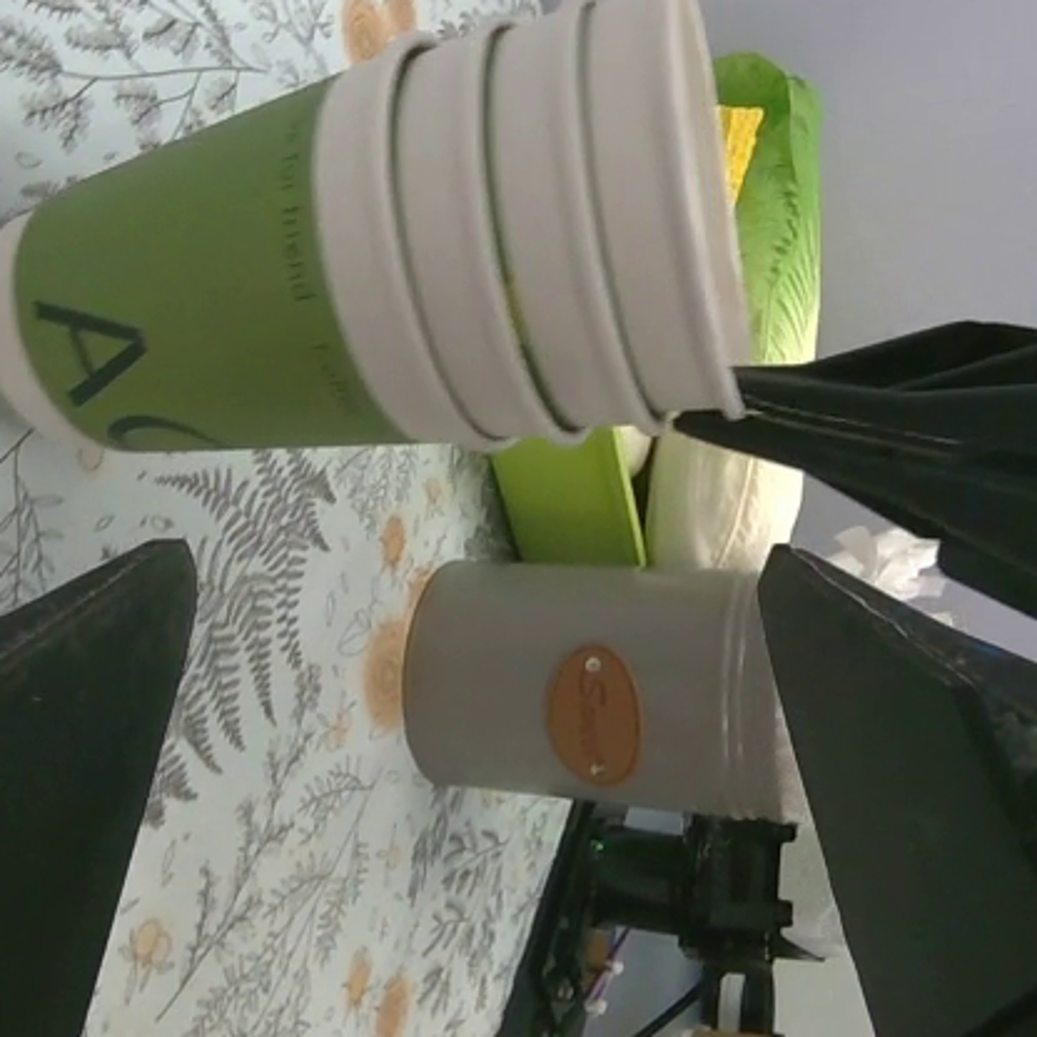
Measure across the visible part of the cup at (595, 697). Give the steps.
Real span ~ 9.5 cm
Opposite edges: (592, 799), (600, 570)
Span in the image = sqrt((600 - 592)**2 + (799 - 570)**2) = 229 px
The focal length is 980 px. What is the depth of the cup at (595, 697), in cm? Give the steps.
Distance from the camera = focal length * real span / span in the image = 980 * 9.5 / 229 = 40.7 cm
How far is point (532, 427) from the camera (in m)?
0.19
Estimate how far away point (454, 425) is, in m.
0.19
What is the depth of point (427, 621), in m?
0.43
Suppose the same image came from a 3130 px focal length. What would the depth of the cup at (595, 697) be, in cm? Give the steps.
Distance from the camera = focal length * real span / span in the image = 3130 * 9.5 / 229 = 129.8 cm
